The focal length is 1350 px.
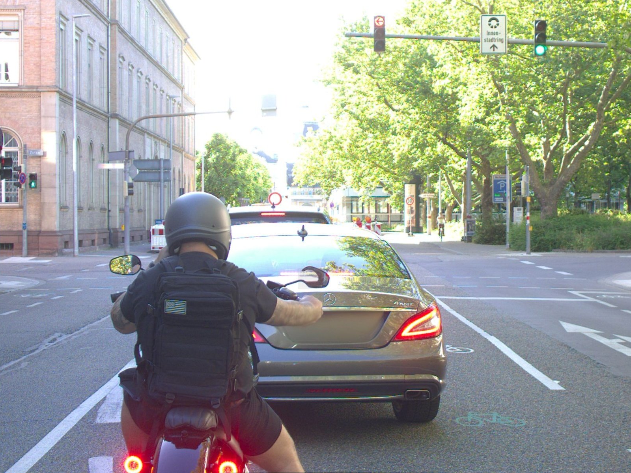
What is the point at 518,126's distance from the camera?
56172mm

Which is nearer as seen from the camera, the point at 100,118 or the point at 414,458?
the point at 414,458

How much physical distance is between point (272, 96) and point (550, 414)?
4229 cm

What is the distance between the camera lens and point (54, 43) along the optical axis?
48.3 meters

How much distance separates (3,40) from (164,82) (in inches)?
1025

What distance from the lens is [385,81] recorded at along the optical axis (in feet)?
247

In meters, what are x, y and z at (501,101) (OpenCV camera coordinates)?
(7.81, -5.64, 56.56)

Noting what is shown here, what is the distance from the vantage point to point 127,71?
60703mm

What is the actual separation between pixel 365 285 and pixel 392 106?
6840 centimetres

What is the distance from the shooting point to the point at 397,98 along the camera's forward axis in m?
76.3

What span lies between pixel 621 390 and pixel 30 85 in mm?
39220

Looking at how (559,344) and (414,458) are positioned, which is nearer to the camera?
(414,458)

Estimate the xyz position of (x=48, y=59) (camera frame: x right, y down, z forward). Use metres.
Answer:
(-9.56, -6.30, 48.38)

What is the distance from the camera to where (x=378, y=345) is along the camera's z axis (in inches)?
338

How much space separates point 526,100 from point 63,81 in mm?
20743

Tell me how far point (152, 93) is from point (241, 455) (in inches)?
2588

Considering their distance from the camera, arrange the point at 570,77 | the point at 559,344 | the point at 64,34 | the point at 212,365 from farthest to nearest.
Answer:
1. the point at 570,77
2. the point at 64,34
3. the point at 559,344
4. the point at 212,365

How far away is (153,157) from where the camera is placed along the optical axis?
6475 centimetres

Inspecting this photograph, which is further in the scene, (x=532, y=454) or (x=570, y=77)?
(x=570, y=77)

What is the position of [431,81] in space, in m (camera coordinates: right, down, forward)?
(5.97, -7.92, 69.44)

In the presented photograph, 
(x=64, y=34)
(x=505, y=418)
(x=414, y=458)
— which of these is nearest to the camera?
(x=414, y=458)

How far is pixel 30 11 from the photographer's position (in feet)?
159

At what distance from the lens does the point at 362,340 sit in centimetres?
867
